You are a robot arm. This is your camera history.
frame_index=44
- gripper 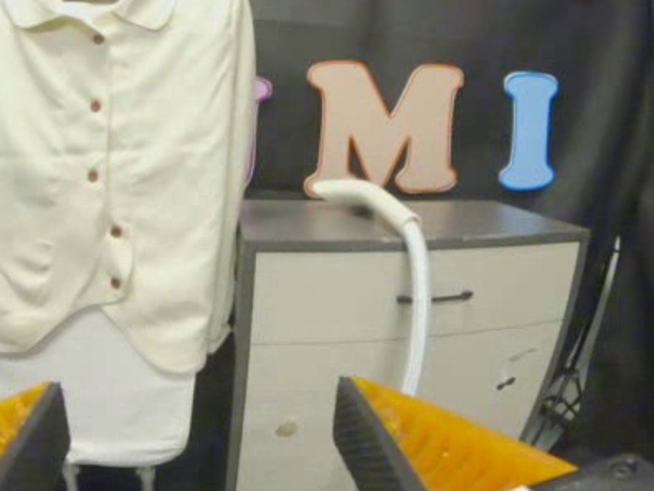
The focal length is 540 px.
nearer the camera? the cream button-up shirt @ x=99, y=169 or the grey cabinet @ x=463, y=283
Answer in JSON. {"answer": "cream button-up shirt"}
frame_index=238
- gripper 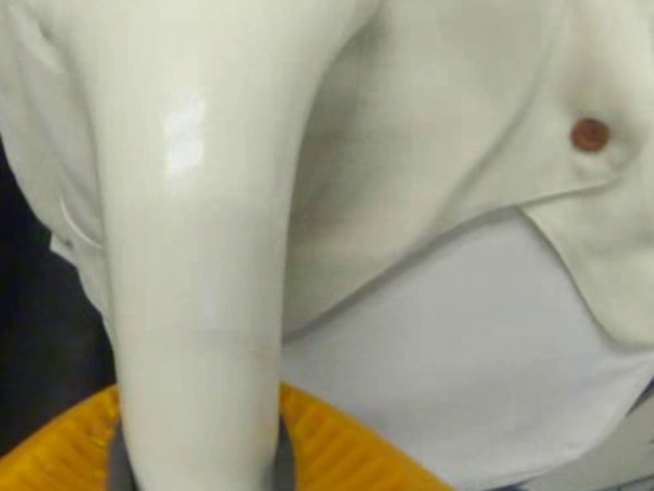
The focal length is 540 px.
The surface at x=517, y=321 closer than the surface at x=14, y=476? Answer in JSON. {"answer": false}
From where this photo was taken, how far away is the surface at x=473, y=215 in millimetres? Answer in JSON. {"answer_mm": 227}
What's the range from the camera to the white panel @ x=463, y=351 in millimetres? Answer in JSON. {"answer_mm": 292}
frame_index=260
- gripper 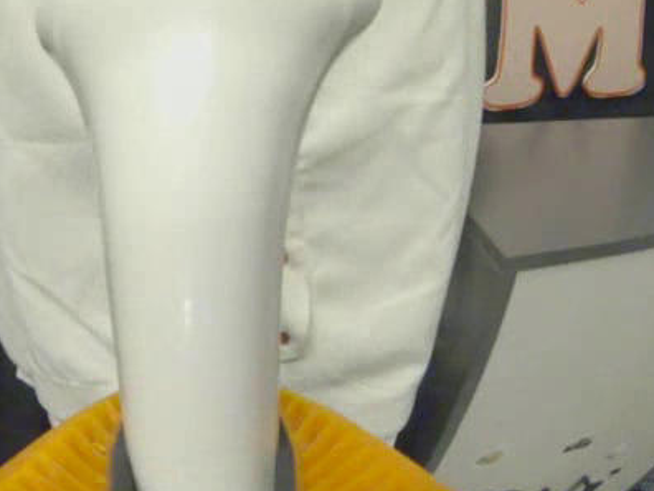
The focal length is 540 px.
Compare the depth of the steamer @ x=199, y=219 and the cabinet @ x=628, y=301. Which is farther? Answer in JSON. {"answer": "cabinet"}
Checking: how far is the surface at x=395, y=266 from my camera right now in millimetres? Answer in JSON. {"answer_mm": 421}
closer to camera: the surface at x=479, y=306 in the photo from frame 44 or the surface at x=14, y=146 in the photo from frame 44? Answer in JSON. {"answer": "surface at x=14, y=146 in the photo from frame 44"}
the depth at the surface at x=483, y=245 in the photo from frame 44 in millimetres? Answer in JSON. {"answer_mm": 767}
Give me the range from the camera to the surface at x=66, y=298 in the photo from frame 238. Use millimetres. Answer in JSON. {"answer_mm": 462}
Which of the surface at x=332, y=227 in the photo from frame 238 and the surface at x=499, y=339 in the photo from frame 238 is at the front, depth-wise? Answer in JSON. {"answer": "surface at x=332, y=227 in the photo from frame 238"}
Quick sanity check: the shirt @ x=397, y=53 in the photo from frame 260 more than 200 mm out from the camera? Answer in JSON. {"answer": true}
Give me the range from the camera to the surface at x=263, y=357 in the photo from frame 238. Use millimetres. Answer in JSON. {"answer_mm": 112}
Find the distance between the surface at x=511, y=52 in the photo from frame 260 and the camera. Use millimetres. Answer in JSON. {"answer_mm": 735}
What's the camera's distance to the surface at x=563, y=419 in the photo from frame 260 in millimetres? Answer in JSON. {"answer_mm": 561}
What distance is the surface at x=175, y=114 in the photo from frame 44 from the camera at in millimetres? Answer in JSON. {"answer_mm": 668}
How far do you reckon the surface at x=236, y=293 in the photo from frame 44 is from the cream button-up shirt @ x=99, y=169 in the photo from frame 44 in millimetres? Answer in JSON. {"answer_mm": 268}
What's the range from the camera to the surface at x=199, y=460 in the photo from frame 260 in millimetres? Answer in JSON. {"answer_mm": 98}
